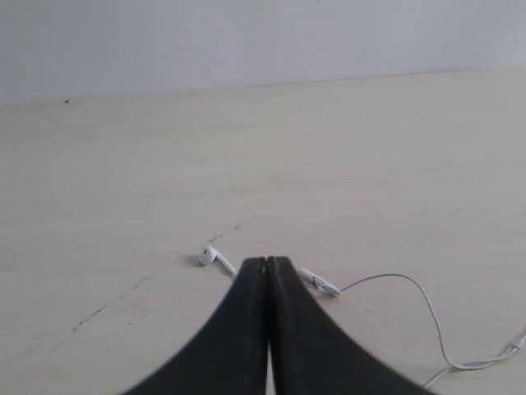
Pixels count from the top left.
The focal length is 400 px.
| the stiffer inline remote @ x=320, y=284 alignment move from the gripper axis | 2 inches to the right; 5 inches down |
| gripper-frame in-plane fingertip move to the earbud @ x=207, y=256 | 2 inches to the left; 5 inches down |
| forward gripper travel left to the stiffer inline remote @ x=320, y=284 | 7 inches |
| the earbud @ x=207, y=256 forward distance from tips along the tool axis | 8 inches |
